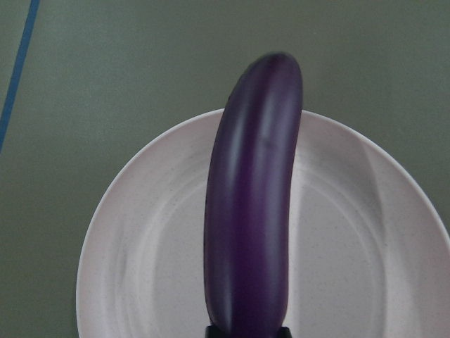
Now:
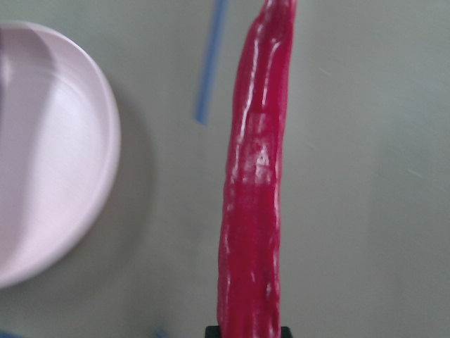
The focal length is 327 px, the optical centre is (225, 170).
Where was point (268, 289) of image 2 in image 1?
out of view
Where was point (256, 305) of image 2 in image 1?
out of view
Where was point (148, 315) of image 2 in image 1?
out of view
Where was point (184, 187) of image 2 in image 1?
out of view
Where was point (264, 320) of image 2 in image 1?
out of view
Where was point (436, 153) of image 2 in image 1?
out of view
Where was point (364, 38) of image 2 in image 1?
out of view
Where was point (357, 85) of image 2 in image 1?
out of view
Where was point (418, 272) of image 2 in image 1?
out of view
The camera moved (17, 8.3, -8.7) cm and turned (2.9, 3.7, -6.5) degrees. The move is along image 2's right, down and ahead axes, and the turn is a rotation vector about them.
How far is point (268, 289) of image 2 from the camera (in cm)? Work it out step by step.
Same point in image 1: out of view, so can't triangulate
Estimated depth: about 13.0 cm
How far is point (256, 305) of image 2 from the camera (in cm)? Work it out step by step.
Same point in image 1: out of view, so can't triangulate
Estimated depth: about 12.7 cm
